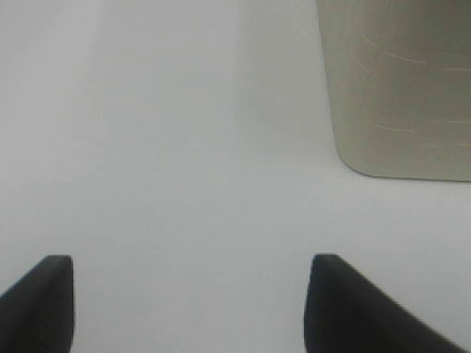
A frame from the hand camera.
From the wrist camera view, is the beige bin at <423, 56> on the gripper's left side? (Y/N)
N

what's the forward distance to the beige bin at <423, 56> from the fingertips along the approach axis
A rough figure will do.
0.23m

